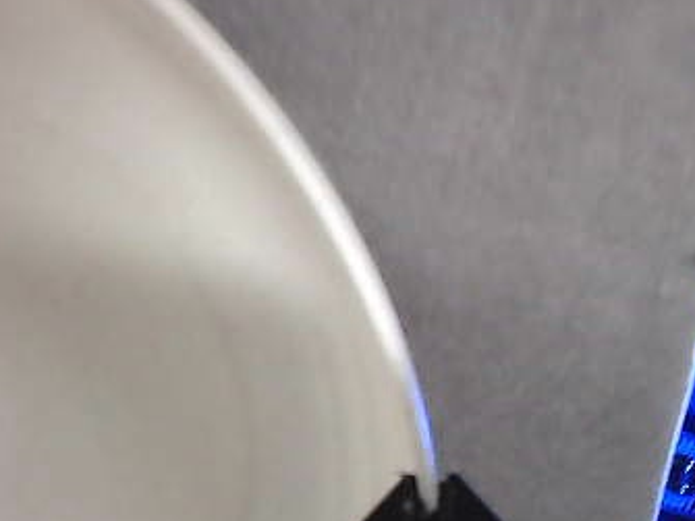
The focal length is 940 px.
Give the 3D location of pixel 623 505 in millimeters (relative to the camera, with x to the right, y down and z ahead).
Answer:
(93, 83, 308)

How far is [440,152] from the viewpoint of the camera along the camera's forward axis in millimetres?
335

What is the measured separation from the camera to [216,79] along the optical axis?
0.422ft

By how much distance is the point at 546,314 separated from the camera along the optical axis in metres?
0.321

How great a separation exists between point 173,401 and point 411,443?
41mm

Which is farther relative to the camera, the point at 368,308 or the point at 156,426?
the point at 156,426

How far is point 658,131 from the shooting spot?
1.066 ft

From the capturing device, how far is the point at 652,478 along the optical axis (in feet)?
1.009

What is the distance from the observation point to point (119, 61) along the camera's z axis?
0.135m

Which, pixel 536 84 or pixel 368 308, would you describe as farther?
pixel 536 84

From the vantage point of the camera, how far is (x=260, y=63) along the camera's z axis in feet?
1.148

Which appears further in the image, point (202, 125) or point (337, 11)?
point (337, 11)

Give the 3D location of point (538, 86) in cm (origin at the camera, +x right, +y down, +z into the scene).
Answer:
(6.8, -6.2, 33.4)

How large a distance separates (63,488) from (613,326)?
21.0 cm

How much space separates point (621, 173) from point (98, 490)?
226mm

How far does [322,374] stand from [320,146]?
0.690 ft

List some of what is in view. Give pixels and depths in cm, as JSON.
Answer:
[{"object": "cream plate", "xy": [23, 358], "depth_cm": 15.7}]

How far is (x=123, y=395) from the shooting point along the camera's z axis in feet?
0.504
